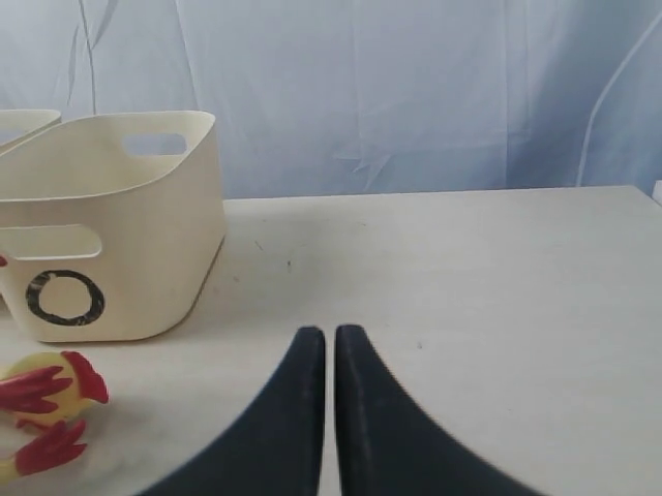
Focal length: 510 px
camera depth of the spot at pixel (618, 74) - 68 centimeters.
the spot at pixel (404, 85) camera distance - 72 centimeters.
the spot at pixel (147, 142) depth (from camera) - 73 centimeters.
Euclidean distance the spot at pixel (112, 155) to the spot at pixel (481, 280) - 44 centimeters.
